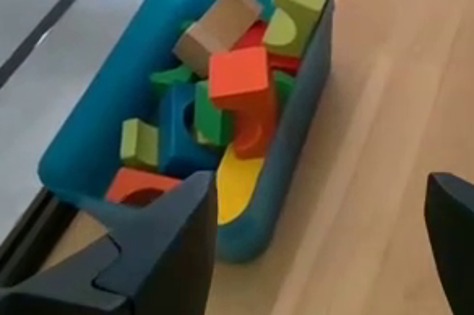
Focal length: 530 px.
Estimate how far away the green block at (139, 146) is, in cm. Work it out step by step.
True span ≈ 3.1 cm
Edge pixels: (139, 120), (139, 168)
Span in pixels = 168 − 120 = 48 px
Distance = focal length × true span ÷ span in pixels = 530 × 3.1 ÷ 48 = 34.2 cm
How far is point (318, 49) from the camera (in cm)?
32.7
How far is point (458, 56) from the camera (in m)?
0.360
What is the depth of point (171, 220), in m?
0.081
